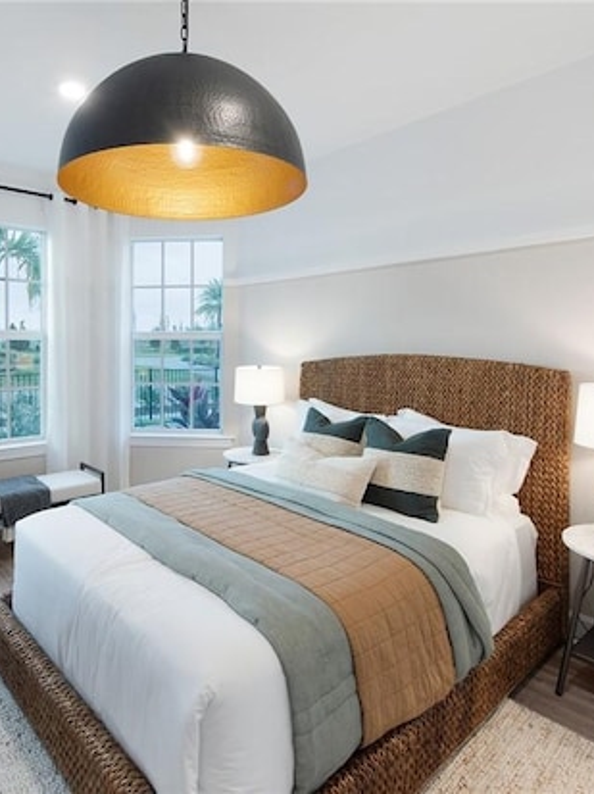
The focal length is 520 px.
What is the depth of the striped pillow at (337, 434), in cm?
280.9
